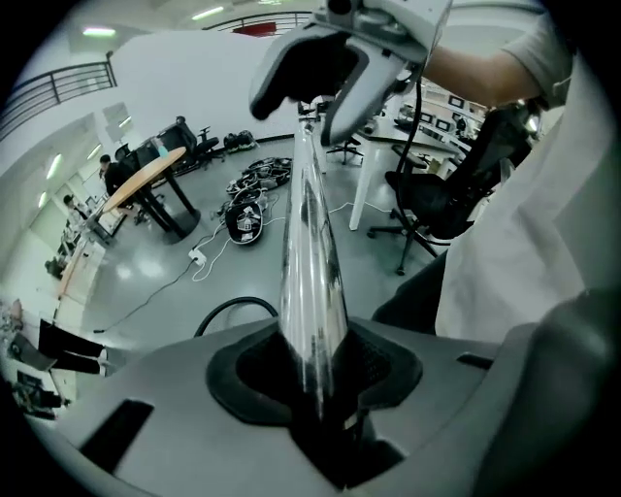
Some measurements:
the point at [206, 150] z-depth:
232 cm
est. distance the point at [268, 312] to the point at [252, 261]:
43 cm
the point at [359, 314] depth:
86 cm
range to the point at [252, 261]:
112 cm
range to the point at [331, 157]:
226 cm
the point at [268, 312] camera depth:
89 cm
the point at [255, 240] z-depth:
125 cm
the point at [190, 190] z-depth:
194 cm
